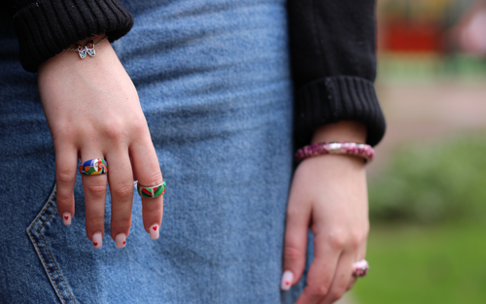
How long is the colorful enamel ring at [151, 190] at its longest point in centimeters? Round it.
around 2 centimeters

Could you estimate how far the pink beaded bracelet at [336, 150] is from the camera in centimeters? Round it.
It's 66 centimeters away.

Tell me which of the colorful enamel ring at [151, 190] and the ribbed cuff at [337, 107] is more distant from the lens.
The ribbed cuff is deeper.

What is the real-world size of the pink beaded bracelet at [336, 150] at its longest in centimeters? Round it.
It's about 7 centimeters long.

